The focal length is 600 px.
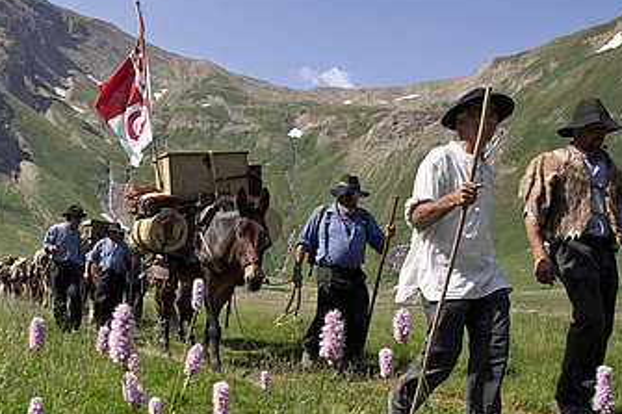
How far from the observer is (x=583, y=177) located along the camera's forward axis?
22.2 feet

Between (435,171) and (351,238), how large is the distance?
13.4 ft

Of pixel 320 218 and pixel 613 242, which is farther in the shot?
pixel 320 218

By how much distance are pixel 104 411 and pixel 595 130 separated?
581cm

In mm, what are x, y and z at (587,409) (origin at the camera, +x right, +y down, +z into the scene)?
(2901, 2172, 6737)

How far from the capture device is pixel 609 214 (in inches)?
269

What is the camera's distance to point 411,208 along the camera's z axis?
5570 mm

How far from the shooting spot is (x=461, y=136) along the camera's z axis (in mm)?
6010

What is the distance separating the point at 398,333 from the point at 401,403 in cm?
295

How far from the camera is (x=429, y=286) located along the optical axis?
18.4ft

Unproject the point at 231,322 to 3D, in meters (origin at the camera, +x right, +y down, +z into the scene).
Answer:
(-2.24, 3.22, 16.55)

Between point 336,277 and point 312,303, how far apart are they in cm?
3759

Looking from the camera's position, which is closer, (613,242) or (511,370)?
(613,242)

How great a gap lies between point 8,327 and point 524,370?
7.74 m

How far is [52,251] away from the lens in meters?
12.9

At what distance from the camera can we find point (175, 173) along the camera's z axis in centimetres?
1263

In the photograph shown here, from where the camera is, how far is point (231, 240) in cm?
1002

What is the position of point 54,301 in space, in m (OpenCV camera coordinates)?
(-5.88, 2.16, 13.08)

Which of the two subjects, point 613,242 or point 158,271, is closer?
point 613,242

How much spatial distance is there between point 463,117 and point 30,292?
876 inches

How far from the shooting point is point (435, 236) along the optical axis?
18.7 feet

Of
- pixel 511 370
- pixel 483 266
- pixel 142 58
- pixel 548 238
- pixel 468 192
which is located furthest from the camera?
pixel 142 58

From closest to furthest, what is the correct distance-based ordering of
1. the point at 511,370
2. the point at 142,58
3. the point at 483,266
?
1. the point at 483,266
2. the point at 511,370
3. the point at 142,58
